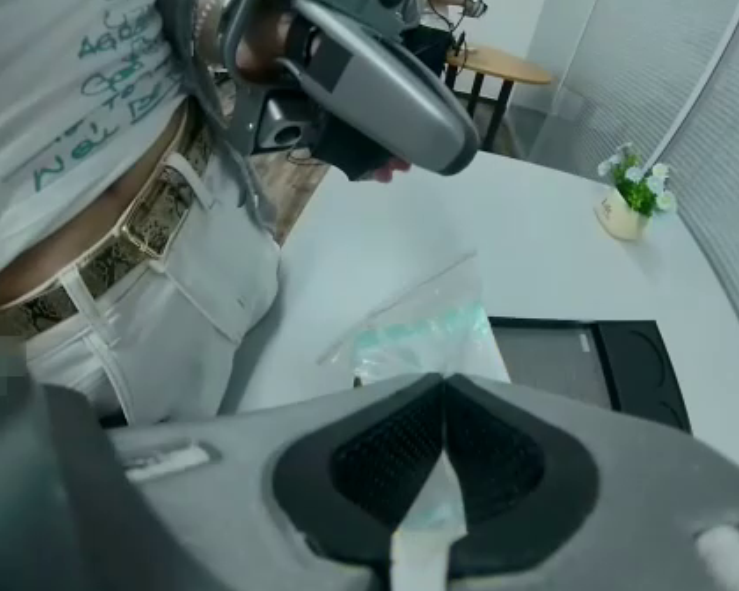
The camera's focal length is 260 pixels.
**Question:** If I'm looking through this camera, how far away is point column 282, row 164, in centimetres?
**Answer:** The depth is 176.9 cm.

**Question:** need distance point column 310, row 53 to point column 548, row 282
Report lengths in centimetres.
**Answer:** ~42.0 cm

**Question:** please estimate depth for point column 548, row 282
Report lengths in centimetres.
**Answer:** 35.8 cm.

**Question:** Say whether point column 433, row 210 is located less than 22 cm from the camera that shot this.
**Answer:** no

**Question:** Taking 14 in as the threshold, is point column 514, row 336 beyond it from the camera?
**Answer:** no

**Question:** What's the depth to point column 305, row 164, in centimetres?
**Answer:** Roughly 175.5 cm from the viewpoint.

